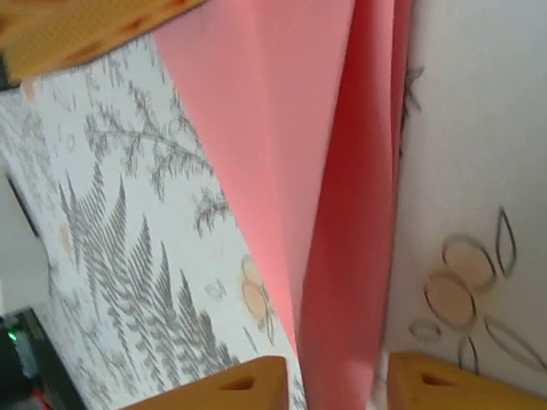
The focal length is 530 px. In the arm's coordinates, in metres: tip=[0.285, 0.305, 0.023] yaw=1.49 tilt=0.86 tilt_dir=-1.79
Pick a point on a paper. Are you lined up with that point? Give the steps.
Paper: at (255, 62)
Spot straight below the gripper: (360, 367)
Offset right in the image ~ -0.029 m
Offset up in the image ~ 0.053 m
Image right, in the arm's axes = (cos(yaw), sin(yaw)) = (cos(1.49), sin(1.49)) = (0.081, 0.997)
Image up, in the arm's axes = (-sin(yaw), cos(yaw)) = (-0.997, 0.081)
Move = offset right * image right + offset up * image up = -0.029 * (0.081, 0.997) + 0.053 * (-0.997, 0.081) = (-0.055, -0.025) m
Goal = tip + move = (0.285, 0.305) + (-0.055, -0.025) = (0.230, 0.280) m
Distance to move = sqrt((-0.055)**2 + (-0.025)**2) = 0.060 m
Lined up (within 0.02 m)? 0.060 >= 0.02, so no
